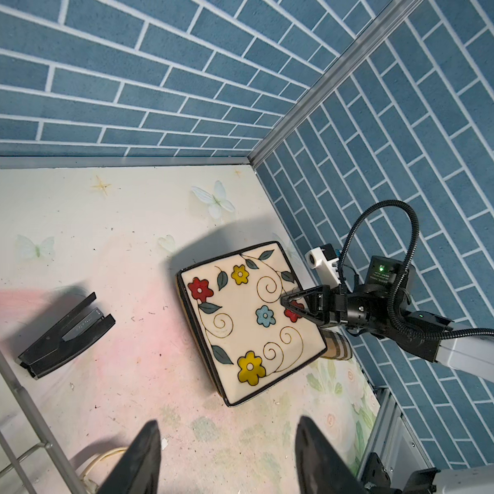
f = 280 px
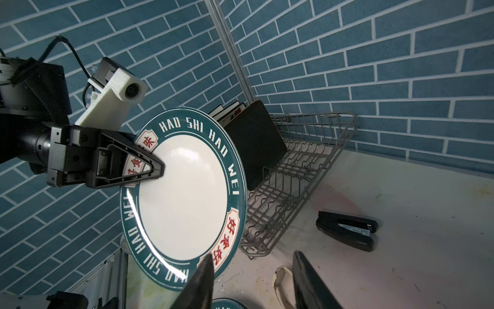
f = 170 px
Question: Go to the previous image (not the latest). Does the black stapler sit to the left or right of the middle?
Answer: Left.

